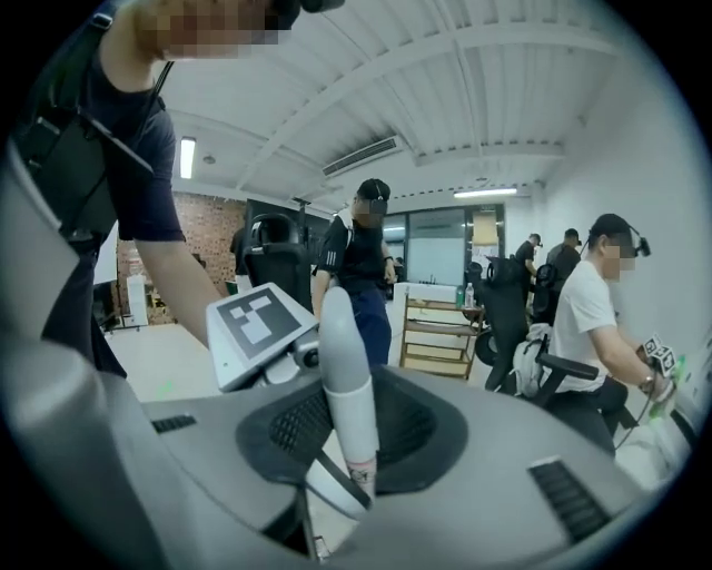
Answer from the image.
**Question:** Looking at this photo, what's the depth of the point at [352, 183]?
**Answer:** 3.11 metres.

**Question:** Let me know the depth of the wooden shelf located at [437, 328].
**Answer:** 1.41 metres.

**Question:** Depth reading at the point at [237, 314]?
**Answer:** 0.11 metres.

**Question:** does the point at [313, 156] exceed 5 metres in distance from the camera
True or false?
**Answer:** False.

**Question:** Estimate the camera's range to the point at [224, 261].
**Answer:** 3.10 metres.

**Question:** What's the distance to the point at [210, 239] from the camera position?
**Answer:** 2.85 metres.

